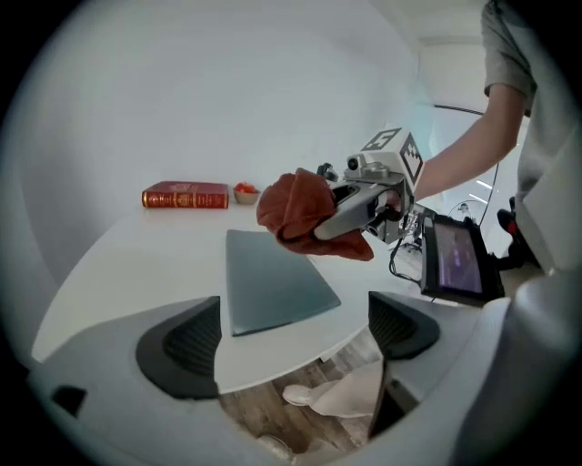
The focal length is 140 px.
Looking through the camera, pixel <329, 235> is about 14.7 cm away.
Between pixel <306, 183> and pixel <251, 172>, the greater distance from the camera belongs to pixel <251, 172>.
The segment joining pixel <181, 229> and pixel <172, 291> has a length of 18.5 cm.
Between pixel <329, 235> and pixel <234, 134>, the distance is 59.0 cm.
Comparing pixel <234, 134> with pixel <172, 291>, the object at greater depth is pixel <234, 134>.
